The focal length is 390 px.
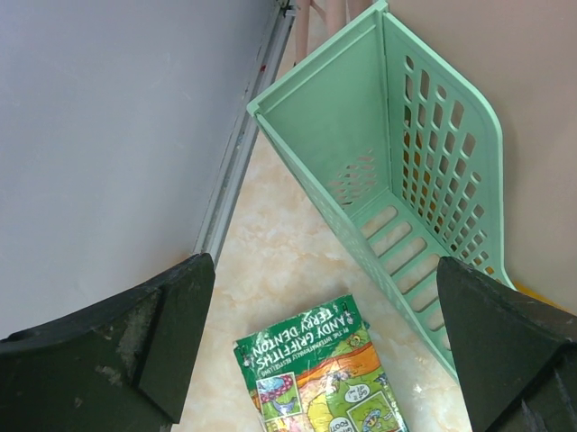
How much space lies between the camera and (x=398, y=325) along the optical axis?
39.9 cm

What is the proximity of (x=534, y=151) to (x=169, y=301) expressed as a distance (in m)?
0.203

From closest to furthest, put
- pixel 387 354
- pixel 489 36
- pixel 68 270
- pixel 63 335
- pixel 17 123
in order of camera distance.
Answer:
pixel 63 335, pixel 489 36, pixel 17 123, pixel 68 270, pixel 387 354

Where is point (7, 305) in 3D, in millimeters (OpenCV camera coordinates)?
(-217, 70, 319)

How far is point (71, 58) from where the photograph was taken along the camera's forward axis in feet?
1.066

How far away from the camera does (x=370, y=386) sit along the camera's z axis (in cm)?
36.3

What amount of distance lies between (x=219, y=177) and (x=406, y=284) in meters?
0.293

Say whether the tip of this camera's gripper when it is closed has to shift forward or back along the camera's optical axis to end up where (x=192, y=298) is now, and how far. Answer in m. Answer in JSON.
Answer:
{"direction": "back", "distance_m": 0.019}

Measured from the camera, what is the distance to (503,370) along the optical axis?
0.090 meters

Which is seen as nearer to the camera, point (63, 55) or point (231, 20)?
point (63, 55)

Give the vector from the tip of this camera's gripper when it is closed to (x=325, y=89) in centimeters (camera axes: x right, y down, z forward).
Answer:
(0.8, -8.9, 6.6)

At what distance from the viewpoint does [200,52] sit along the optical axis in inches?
18.74

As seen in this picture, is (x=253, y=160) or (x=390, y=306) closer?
(x=390, y=306)

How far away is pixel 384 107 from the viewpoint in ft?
0.877

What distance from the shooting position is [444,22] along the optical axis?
19.0cm

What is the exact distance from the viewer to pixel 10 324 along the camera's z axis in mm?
324

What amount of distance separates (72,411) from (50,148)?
0.307 m

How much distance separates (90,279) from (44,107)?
163mm

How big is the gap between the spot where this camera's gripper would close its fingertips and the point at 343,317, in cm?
25.2

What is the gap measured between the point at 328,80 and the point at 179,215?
0.338 m

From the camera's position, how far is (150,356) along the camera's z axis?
0.100 metres

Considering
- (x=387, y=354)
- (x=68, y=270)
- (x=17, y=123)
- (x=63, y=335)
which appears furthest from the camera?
(x=387, y=354)

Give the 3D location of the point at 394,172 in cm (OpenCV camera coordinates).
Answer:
(10.4, -4.3, 37.5)

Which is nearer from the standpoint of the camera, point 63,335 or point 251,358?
point 63,335

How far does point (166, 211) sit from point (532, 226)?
38.1cm

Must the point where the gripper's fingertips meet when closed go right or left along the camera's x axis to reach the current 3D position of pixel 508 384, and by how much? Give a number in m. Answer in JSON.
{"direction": "right", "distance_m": 0.039}

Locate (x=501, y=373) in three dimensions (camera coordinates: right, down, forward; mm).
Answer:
(52, 39, 90)
